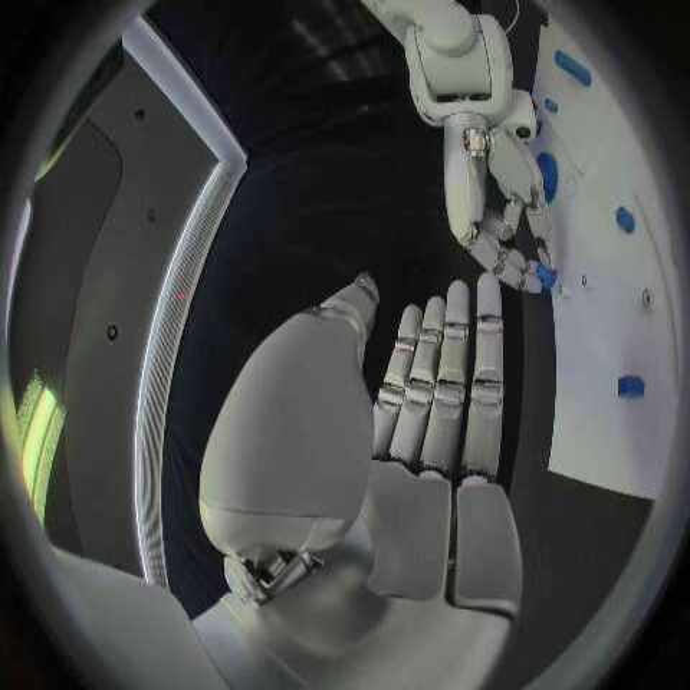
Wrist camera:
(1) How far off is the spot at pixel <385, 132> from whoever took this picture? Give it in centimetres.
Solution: Around 81.1 cm
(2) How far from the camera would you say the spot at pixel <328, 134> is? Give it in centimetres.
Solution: Around 100.0 cm
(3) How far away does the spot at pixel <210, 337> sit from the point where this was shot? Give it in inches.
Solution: Around 39.4 in
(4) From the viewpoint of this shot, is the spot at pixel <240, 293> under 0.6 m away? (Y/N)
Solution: N
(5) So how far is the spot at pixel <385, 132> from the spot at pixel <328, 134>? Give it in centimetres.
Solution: Around 43.0 cm
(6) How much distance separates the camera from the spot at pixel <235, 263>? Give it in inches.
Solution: Around 41.5 in
